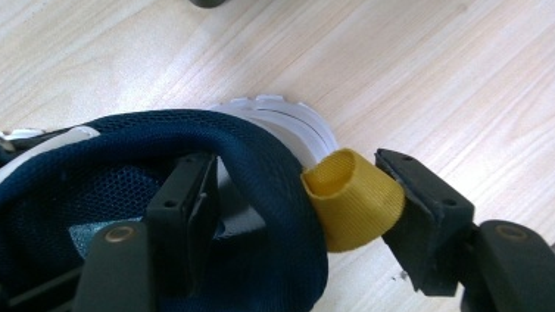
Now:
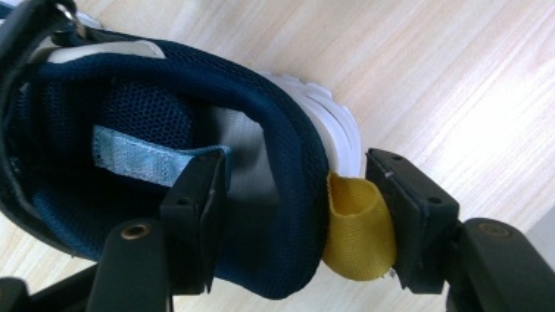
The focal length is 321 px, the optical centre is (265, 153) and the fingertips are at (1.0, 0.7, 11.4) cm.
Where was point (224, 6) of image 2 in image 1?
[233, 42]
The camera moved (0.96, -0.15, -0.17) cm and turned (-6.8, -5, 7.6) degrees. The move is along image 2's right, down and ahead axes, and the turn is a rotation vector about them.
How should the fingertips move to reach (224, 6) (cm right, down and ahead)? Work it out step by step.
In image 1: (233, 42)
Lens distortion: small
Corrected for the turn = (233, 42) rotated by (6.8, 5, -7.6) degrees = (243, 2)
Disparity in x = 243 - 224 = 19 px
Pixels from centre = 243 - 265 = -22 px
Depth = (focal length * move right - pixels from centre * move ahead) / disparity = (321 * 0.96 - (-22) * (-0.17)) / 19 = (308.16 - 3.74) / 19 = 304.42 / 19 = 16.0 cm
Right of the camera = (x - centre x) * depth / focal length = (224 - 265) * 16.0 / 321 = -2.0 cm
Down from the camera = (y - centre y) * depth / focal length = (6 - 153) * 16.0 / 321 = -7.3 cm
From the fingertips = (right, down, depth) - fingertips = (-2.0, -7.3, 16.0) - (1.0, 0.7, 11.4) = (-3.0, -8.0, 4.6) cm
Between the fingers? no
